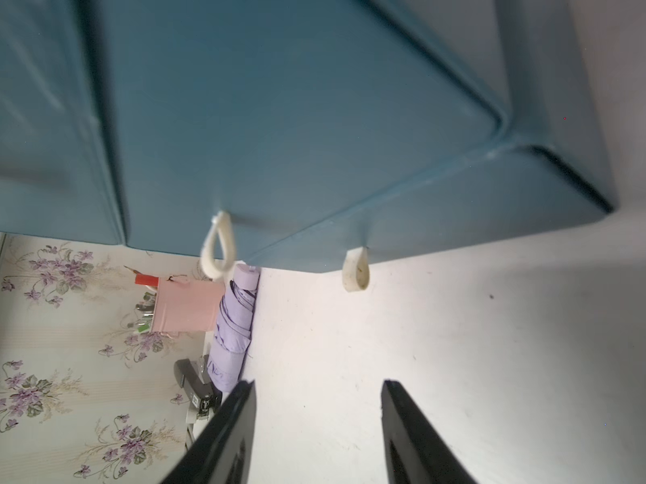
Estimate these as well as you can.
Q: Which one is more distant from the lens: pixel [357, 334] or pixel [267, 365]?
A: pixel [267, 365]
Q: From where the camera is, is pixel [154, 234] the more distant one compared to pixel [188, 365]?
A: no
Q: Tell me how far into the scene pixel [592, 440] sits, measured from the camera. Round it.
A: about 9 cm
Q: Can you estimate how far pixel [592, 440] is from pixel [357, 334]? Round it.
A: about 12 cm
